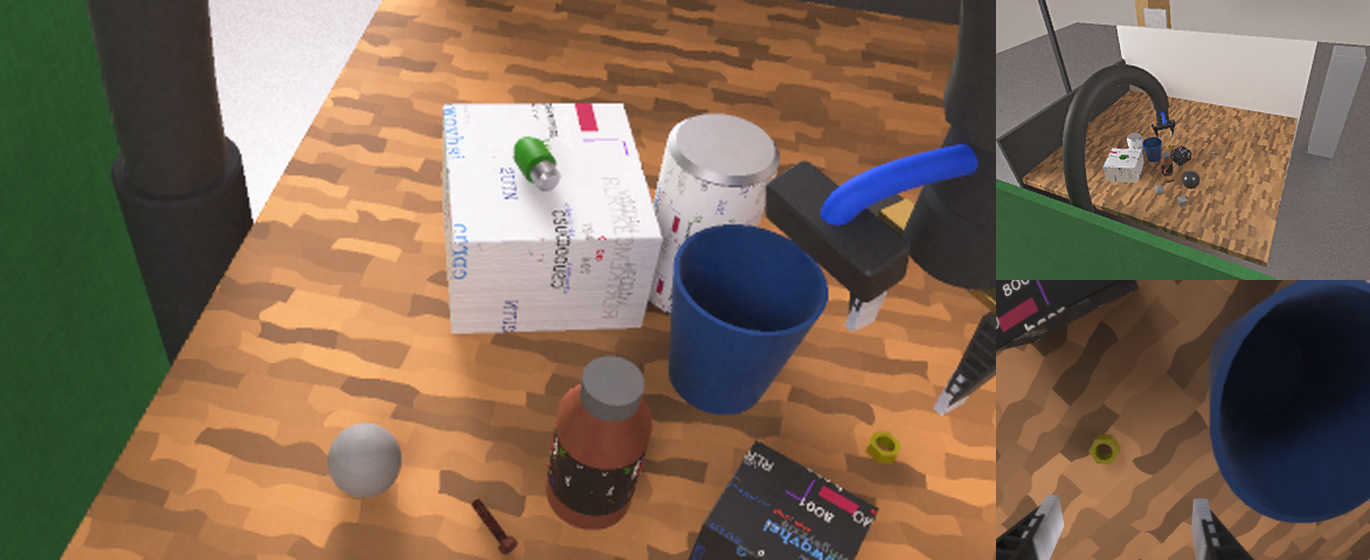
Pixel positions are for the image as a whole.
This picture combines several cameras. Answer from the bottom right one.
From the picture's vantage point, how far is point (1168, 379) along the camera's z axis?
0.567 feet

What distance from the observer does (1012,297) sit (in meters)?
0.106

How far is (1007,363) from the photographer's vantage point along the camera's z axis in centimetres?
16.3

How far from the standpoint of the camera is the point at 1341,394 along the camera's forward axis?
138mm

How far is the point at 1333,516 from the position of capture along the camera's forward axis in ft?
0.340

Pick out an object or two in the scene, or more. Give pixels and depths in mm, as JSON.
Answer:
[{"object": "nut", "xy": [1100, 455], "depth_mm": 182}, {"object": "cup", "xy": [1316, 398], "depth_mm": 157}]

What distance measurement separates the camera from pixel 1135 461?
0.618ft

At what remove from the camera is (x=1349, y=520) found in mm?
219

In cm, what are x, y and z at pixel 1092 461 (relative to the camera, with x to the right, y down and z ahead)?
(-5.7, 2.6, 18.7)

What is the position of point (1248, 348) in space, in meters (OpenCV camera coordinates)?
(0.037, -0.040, 0.166)

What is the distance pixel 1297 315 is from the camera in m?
0.133
